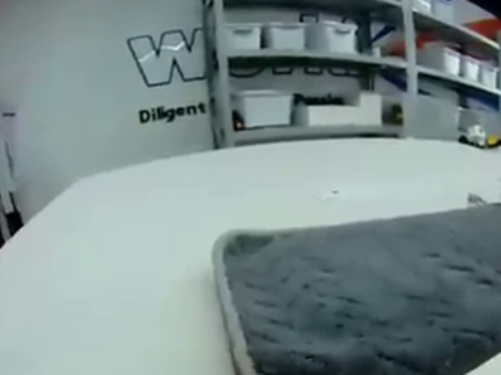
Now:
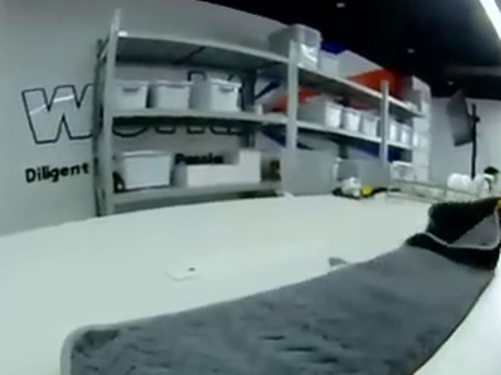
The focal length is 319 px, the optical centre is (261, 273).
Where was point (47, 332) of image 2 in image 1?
[187, 242]
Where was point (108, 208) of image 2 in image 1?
[228, 145]
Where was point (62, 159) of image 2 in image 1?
[176, 100]
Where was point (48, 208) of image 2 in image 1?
[165, 146]
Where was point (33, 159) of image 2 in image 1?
[146, 101]
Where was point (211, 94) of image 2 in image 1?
[327, 36]
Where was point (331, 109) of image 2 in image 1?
[449, 56]
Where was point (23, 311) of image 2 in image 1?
[157, 225]
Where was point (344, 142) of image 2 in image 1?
[464, 92]
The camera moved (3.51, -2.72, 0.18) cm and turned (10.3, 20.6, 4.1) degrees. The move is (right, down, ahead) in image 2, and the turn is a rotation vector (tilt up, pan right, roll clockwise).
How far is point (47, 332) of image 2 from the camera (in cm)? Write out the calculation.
In image 1: (187, 242)
Lens distortion: too large to triangulate
Depth by eye ~ 25.3 cm
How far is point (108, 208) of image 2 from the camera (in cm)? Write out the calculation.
In image 1: (228, 145)
Lens distortion: too large to triangulate
Depth by eye ~ 183.4 cm
